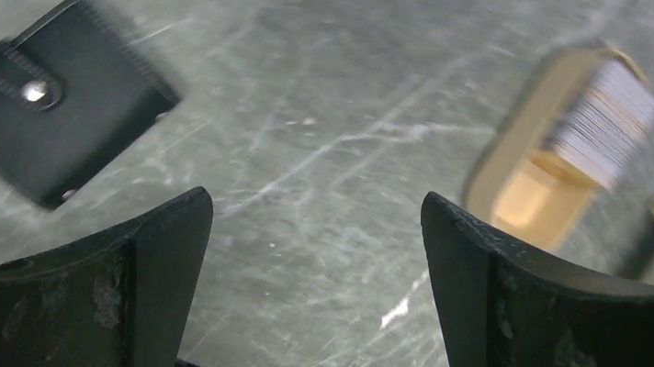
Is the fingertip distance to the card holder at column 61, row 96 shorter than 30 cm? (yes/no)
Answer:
Yes
